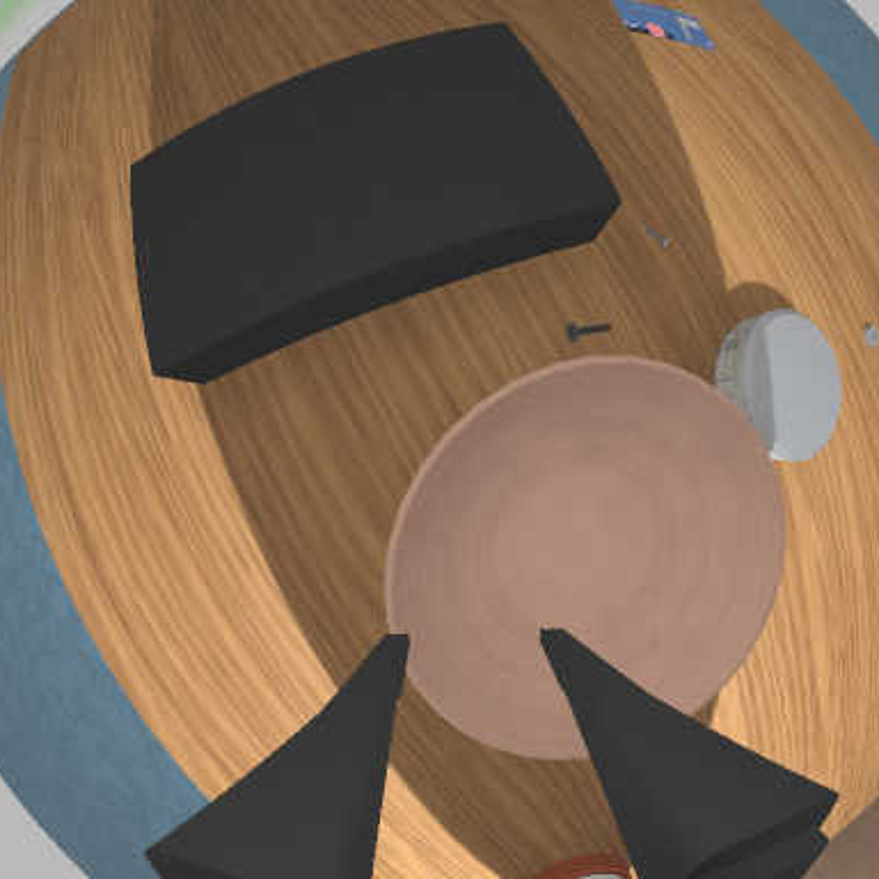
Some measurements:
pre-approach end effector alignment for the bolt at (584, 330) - 6 centimeters right, 12 centimeters up
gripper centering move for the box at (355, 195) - 5 centimeters left, 17 centimeters up
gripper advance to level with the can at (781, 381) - 5 centimeters
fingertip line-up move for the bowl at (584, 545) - 6 centimeters right, 1 centimeter up
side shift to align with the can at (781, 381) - 17 centimeters right
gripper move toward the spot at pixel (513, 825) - 4 centimeters right, 22 centimeters down, 8 centimeters forward
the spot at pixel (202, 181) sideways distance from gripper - 13 centimeters left
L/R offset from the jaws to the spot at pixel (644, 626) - 10 centimeters right
